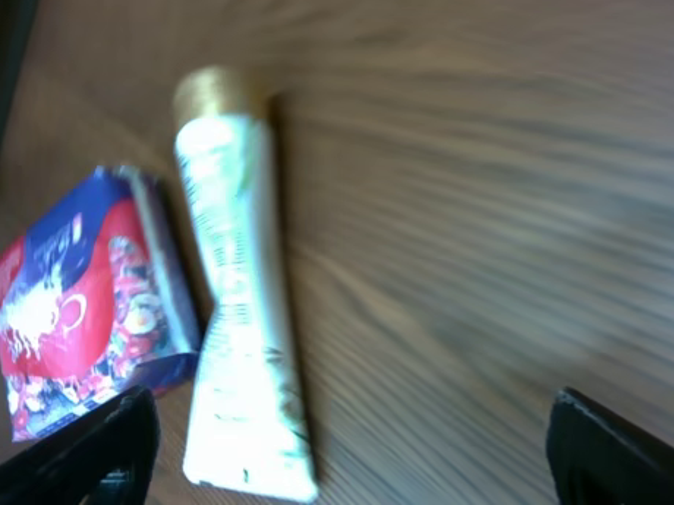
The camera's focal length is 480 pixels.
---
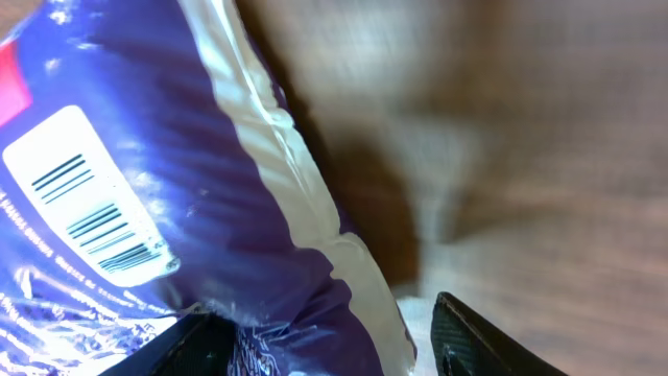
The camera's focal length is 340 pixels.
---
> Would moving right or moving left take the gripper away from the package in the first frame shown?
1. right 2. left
1
